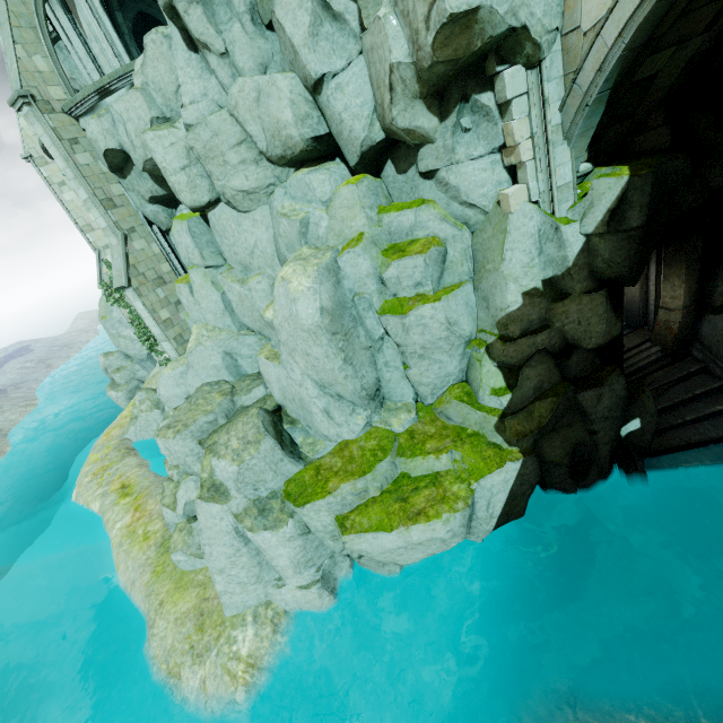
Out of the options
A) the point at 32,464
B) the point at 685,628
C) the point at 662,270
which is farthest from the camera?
the point at 32,464

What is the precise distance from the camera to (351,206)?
392 inches

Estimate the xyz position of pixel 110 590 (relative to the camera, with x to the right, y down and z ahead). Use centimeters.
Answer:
(-995, 905, 1430)

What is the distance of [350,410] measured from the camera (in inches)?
416

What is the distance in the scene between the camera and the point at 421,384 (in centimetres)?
1095

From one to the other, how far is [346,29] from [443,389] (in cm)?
928

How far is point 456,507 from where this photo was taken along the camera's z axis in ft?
28.7

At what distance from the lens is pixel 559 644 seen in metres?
8.09

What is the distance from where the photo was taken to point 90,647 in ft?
41.7

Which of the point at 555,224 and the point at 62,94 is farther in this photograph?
the point at 62,94

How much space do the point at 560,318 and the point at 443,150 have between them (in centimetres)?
493

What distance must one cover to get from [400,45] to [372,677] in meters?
14.1

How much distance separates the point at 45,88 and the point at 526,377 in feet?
60.4

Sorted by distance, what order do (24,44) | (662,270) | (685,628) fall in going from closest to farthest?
(685,628), (662,270), (24,44)

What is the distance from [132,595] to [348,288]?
13.3m

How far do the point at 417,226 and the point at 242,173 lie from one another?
5713mm

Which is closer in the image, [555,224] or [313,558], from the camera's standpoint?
[555,224]

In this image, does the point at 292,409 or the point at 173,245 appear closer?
the point at 292,409

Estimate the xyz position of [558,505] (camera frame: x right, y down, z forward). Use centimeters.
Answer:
(596, 435, 1092)

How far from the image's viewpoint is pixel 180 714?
9.43 meters

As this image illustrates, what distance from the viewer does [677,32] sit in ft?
21.0

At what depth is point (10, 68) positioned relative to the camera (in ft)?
39.9

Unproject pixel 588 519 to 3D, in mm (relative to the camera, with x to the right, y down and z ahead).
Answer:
(6452, 4489, 10297)
